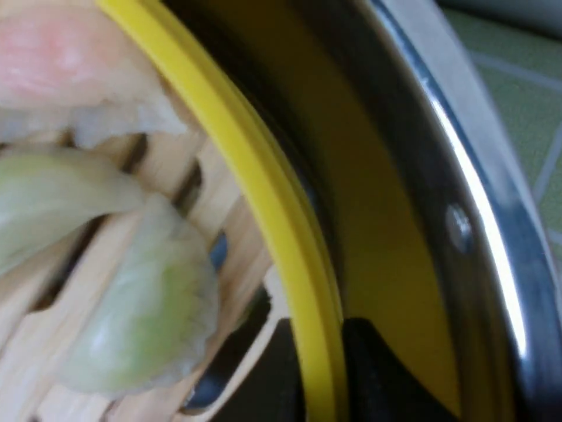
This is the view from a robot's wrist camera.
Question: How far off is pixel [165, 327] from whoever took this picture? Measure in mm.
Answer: 121 mm

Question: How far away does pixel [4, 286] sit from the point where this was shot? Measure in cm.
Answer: 12.4 cm

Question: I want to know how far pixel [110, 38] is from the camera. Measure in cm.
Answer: 10.8 cm

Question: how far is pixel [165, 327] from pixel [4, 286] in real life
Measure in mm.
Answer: 38 mm

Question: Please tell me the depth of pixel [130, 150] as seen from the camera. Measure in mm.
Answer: 118 mm

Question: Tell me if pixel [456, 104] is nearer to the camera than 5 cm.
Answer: no

